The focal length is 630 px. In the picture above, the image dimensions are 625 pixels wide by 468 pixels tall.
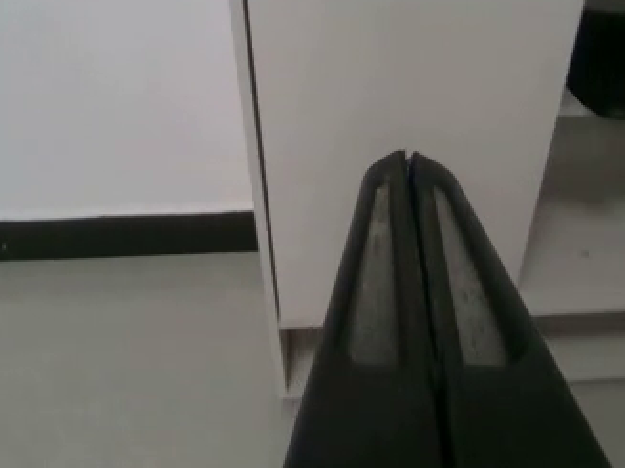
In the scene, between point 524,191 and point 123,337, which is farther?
point 123,337

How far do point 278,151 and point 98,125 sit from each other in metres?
0.39

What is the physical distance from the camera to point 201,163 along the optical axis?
820 millimetres

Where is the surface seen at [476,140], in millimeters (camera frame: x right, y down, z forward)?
(132, -76, 491)

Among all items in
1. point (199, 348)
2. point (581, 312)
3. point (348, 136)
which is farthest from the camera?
point (199, 348)

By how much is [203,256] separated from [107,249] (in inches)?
5.17

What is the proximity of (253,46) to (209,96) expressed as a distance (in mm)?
346

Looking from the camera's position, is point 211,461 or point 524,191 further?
point 211,461

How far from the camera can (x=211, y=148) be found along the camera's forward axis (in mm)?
805

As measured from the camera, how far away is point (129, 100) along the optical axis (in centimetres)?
75.7

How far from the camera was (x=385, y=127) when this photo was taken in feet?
1.56

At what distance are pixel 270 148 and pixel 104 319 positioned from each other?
0.46 metres

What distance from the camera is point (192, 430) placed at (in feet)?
2.38

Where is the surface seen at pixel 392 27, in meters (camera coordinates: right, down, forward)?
(0.056, -0.143, 0.421)

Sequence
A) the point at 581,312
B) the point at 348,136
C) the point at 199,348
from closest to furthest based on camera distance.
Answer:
the point at 348,136
the point at 581,312
the point at 199,348

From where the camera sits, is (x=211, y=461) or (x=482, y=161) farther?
(x=211, y=461)

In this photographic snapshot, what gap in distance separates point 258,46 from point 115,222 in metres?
0.51

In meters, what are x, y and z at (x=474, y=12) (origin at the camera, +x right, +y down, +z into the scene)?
(0.113, -0.154, 0.418)

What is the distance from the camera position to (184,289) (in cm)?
86.0

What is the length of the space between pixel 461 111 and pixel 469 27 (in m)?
0.07

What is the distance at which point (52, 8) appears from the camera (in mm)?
684

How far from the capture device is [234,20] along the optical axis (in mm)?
407

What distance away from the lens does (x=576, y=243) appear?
713 mm
